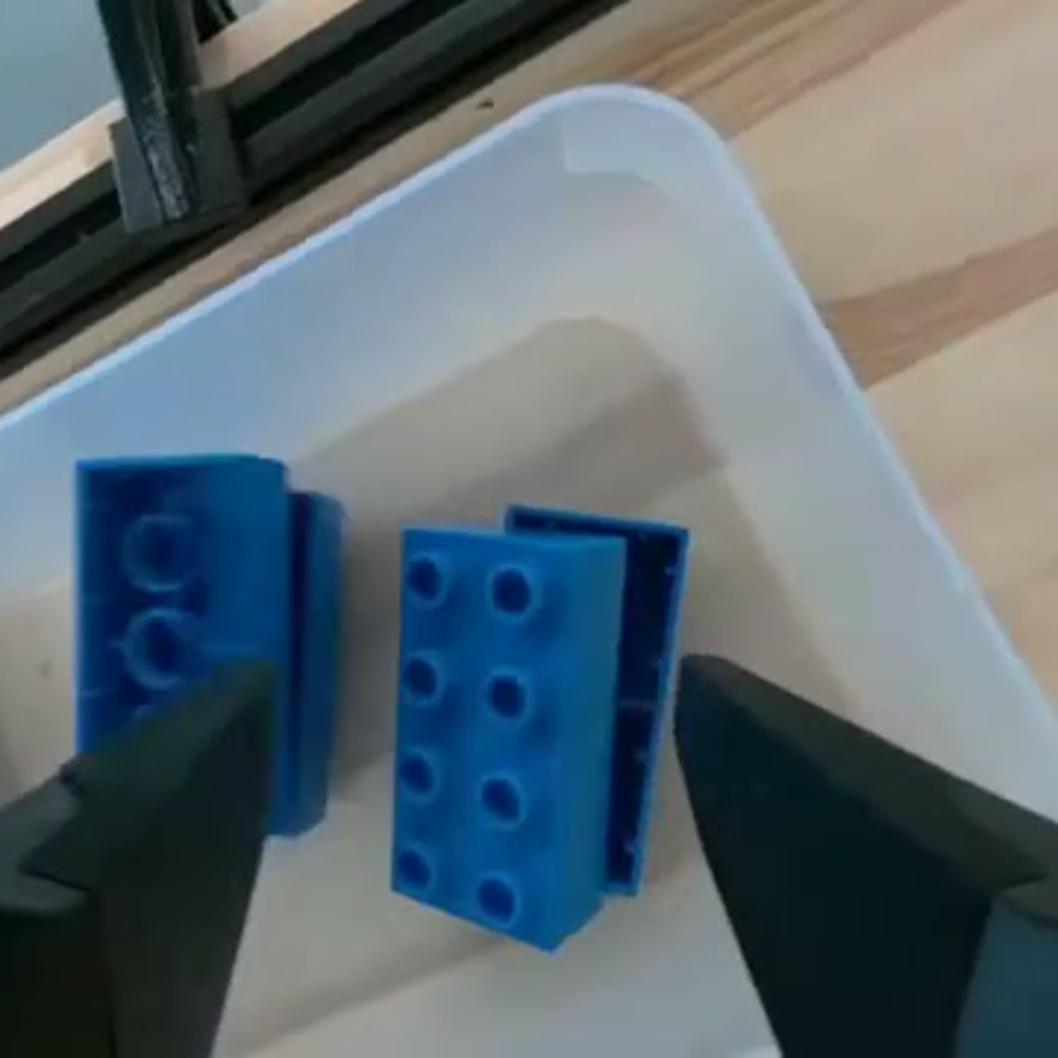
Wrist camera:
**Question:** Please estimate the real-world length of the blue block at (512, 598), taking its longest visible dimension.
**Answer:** Roughly 61 mm.

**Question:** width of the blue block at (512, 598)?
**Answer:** My estimate is 34 mm.

